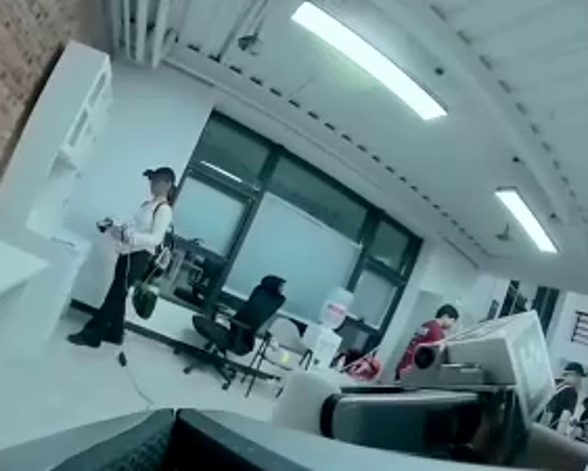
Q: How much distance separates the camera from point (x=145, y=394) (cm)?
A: Approximately 190.0 cm.
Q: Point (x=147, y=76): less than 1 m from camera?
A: no
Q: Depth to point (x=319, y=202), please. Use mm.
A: That's 4291 mm.
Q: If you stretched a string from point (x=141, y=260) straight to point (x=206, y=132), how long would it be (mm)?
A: ~1901 mm
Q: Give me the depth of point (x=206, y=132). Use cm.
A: Depth: 357.1 cm.
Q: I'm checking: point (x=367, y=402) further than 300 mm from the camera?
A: no
